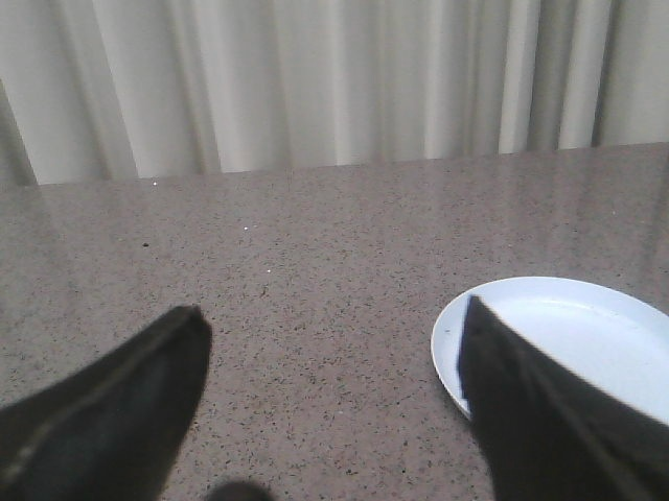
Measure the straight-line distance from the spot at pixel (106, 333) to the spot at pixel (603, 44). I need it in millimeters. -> ~694 mm
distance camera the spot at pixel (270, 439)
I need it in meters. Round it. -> ~0.34 m
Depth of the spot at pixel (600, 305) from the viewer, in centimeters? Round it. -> ~42 cm
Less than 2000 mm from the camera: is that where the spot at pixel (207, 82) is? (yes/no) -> yes
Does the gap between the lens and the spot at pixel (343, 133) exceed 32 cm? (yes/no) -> yes
